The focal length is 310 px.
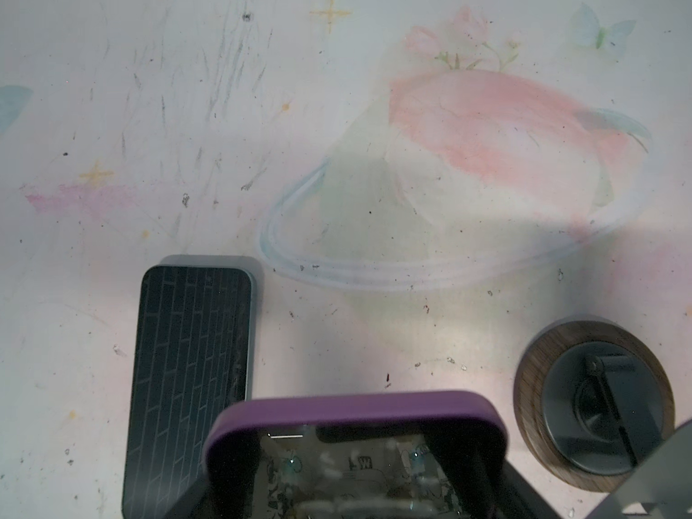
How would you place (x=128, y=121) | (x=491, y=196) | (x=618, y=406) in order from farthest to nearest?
(x=128, y=121), (x=491, y=196), (x=618, y=406)

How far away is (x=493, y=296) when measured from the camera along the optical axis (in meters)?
0.20

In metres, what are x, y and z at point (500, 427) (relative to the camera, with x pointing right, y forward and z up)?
(0.036, 0.066, -0.036)

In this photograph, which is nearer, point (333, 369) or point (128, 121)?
point (333, 369)

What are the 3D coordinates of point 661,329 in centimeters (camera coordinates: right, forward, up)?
(20.4, 18.7, -4.2)

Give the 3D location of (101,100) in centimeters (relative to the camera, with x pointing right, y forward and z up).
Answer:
(-17.6, 23.5, 10.6)

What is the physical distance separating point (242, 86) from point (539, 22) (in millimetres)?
220

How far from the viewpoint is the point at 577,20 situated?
229 millimetres

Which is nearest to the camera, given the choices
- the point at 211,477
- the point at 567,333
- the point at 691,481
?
the point at 211,477

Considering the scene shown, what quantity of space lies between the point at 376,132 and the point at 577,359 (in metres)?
0.19

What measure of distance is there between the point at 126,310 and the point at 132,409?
59 mm

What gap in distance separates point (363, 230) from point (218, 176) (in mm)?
107

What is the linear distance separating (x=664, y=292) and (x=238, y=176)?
29.3 cm

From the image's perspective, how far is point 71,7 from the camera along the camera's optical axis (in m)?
0.25

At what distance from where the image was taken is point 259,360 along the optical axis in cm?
19.5

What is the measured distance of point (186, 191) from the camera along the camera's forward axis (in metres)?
0.22

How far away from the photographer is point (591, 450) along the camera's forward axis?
16.6cm

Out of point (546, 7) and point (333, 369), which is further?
point (546, 7)

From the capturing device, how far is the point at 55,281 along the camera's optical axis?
211 mm

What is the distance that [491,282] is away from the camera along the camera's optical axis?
19.7 centimetres

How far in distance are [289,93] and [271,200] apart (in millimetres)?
76

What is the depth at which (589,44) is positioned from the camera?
226 mm
